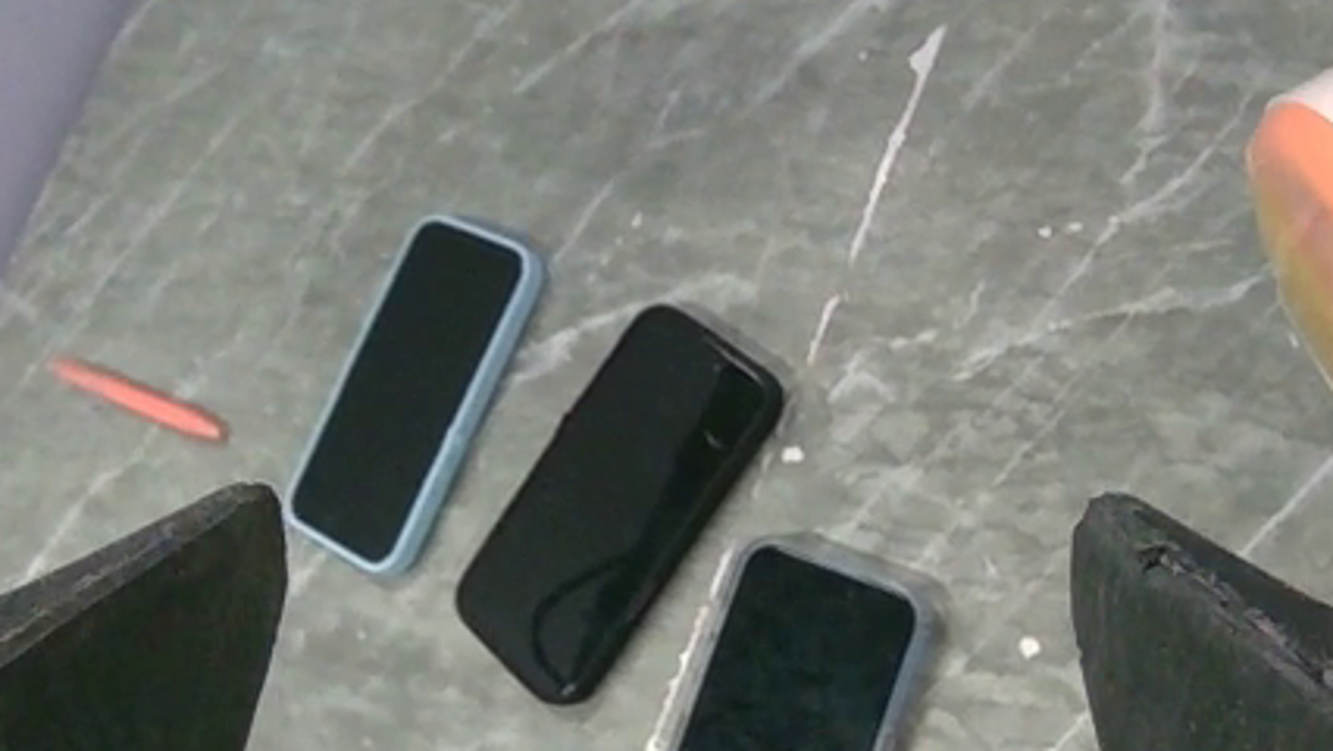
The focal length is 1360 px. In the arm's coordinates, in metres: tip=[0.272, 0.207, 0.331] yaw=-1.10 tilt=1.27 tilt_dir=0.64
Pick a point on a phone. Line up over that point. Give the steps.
Phone: at (671, 417)
Going straight down, the gripper lands at: (1213, 730)
Offset right in the picture ≈ -0.184 m
Offset up in the picture ≈ 0.122 m
Picture right, in the arm's axes = (cos(yaw), sin(yaw)) = (cos(-1.10), sin(-1.10)) = (0.454, -0.891)
Picture up, in the arm's axes = (-sin(yaw), cos(yaw)) = (0.891, 0.454)
Move = offset right × picture right + offset up × picture up = -0.184 × (0.454, -0.891) + 0.122 × (0.891, 0.454) = (0.025, 0.219) m
New position = tip + move = (0.272, 0.207) + (0.025, 0.219) = (0.297, 0.426) m
Distance to move = √(0.025² + 0.219²) = 0.220 m
Already lined up (within 0.02 m)? 0.220 ≥ 0.02, so no
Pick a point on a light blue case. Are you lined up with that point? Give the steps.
Light blue case: at (395, 564)
Going straight down, the gripper lands at: (1213, 730)
Offset right in the picture ≈ -0.317 m
Offset up in the picture ≈ 0.077 m
Picture right, in the arm's axes = (cos(yaw), sin(yaw)) = (cos(-1.10), sin(-1.10)) = (0.454, -0.891)
Picture up, in the arm's axes = (-sin(yaw), cos(yaw)) = (0.891, 0.454)
Move = offset right × picture right + offset up × picture up = -0.317 × (0.454, -0.891) + 0.077 × (0.891, 0.454) = (-0.075, 0.317) m
New position = tip + move = (0.272, 0.207) + (-0.075, 0.317) = (0.197, 0.524) m
Distance to move = √((-0.075)² + 0.317²) = 0.326 m
Lined up (within 0.02 m)? 0.326 ≥ 0.02, so no
